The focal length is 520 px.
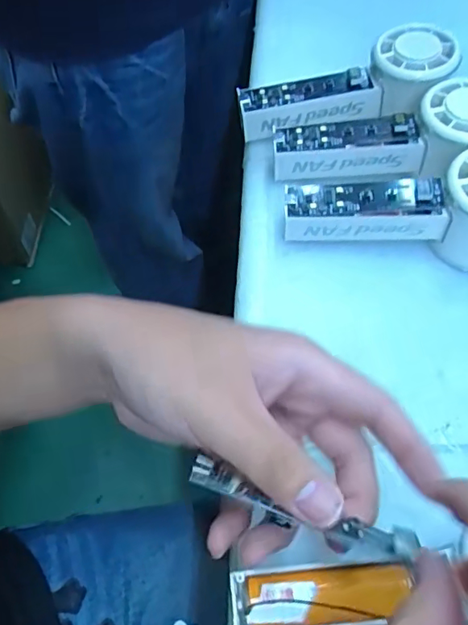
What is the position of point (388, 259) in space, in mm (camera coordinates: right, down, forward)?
(102, -35, 344)

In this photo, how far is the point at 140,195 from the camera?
0.592 meters

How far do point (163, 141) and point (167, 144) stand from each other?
1.3 cm

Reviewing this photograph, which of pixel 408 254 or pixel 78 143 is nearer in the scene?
pixel 408 254

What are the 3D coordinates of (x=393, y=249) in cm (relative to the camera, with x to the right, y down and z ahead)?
(10.5, -4.2, 34.6)

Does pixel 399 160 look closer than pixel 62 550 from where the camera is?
Yes

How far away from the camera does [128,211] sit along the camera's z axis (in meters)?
0.612

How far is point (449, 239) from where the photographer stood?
337mm

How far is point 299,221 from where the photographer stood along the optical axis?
324 mm

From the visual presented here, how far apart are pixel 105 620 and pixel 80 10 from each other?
18.61 inches

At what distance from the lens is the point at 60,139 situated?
0.497 meters

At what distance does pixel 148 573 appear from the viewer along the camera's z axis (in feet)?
1.331

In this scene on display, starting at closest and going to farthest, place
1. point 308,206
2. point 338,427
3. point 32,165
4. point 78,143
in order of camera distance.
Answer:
point 338,427 → point 308,206 → point 78,143 → point 32,165

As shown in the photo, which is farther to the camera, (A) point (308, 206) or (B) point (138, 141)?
(B) point (138, 141)

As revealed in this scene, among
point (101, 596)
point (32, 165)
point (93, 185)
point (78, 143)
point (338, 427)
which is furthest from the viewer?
point (32, 165)

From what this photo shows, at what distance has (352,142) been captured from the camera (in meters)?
0.350

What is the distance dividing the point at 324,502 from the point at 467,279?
0.715ft

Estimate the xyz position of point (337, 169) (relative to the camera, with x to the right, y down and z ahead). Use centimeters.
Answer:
(7.1, -9.8, 35.9)

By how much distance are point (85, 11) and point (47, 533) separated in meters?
0.437

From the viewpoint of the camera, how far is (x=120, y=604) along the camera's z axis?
39.2 cm

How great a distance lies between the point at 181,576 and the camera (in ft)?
1.334

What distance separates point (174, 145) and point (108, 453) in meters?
0.682

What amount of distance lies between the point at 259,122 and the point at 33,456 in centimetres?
91.3
